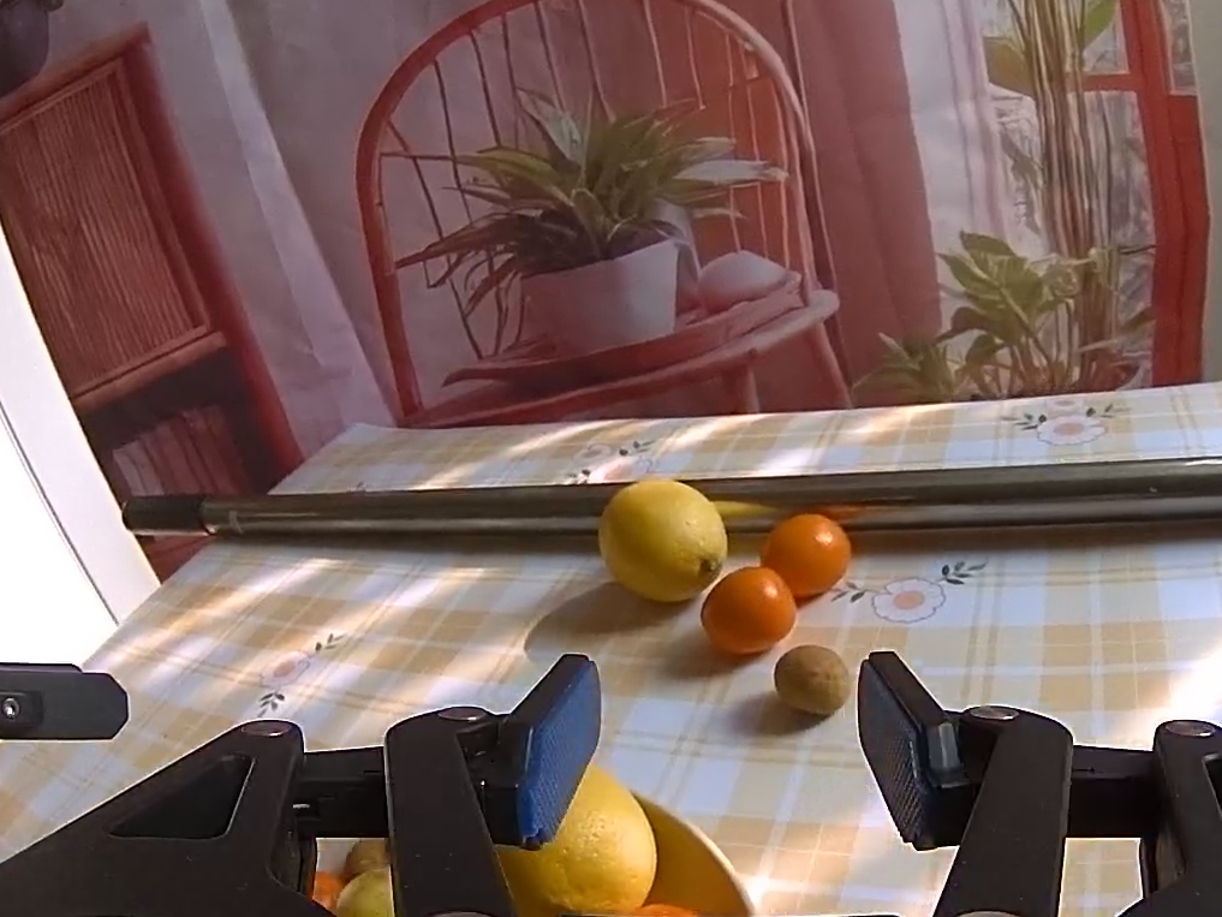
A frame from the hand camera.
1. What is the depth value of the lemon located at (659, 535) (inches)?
15.6
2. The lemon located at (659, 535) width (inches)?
2.3
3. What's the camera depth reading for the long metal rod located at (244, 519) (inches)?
22.8
